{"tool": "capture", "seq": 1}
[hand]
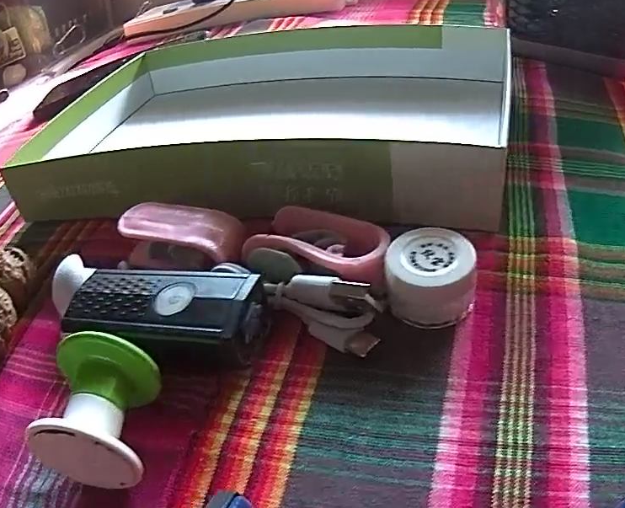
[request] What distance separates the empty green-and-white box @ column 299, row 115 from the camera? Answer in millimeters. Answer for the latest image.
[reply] 273
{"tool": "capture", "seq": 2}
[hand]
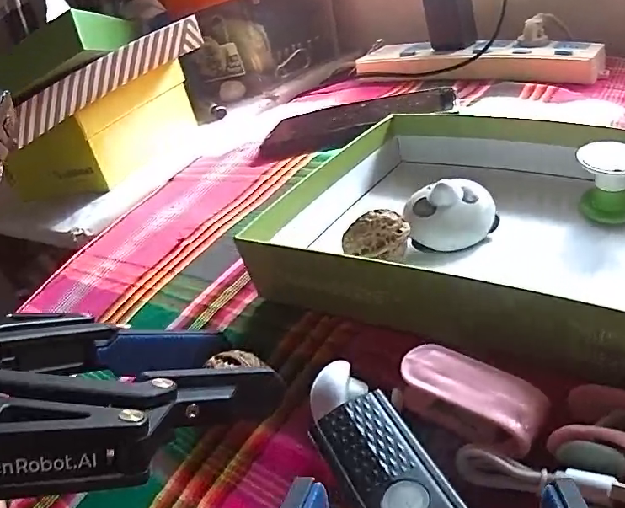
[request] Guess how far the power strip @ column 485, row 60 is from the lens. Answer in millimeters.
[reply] 455
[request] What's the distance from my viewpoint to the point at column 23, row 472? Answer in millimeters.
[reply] 104
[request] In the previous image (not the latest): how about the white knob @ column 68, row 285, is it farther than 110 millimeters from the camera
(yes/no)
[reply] Yes
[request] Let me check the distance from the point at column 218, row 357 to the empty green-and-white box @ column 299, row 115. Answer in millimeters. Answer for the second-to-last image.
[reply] 168
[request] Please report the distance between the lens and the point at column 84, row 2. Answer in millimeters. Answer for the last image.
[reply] 824
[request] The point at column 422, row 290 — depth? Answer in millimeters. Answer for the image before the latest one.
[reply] 140
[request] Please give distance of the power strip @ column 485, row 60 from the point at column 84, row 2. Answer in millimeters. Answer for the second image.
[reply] 759
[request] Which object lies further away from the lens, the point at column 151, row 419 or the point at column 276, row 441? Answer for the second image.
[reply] point at column 276, row 441
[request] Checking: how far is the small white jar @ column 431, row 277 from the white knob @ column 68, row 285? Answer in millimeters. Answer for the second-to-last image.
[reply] 123
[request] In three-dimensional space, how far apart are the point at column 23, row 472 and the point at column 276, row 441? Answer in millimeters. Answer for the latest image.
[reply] 99
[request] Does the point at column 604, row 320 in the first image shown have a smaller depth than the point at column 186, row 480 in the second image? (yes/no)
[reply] Yes
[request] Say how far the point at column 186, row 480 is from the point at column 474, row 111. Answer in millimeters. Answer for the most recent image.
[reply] 337
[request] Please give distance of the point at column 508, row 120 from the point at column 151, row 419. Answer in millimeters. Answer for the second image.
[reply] 237
